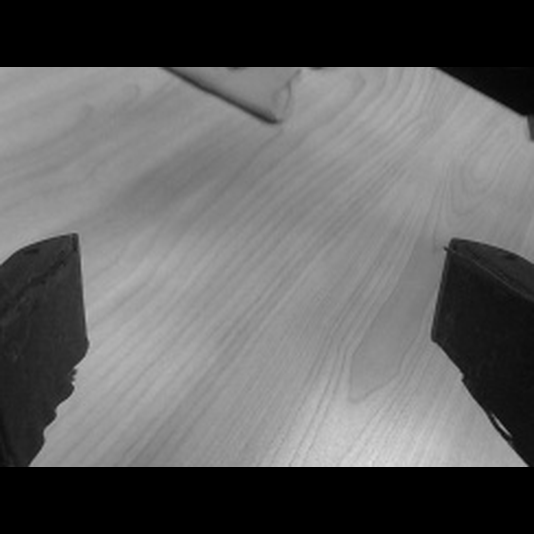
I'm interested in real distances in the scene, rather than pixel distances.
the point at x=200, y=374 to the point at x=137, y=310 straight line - 41 millimetres
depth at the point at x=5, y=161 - 240 millimetres
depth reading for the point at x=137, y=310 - 214 millimetres
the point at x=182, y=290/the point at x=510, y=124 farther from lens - The point at x=510, y=124
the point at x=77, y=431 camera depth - 175 millimetres
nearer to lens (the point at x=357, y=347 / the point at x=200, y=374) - The point at x=200, y=374
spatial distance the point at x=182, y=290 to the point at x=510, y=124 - 361 millimetres
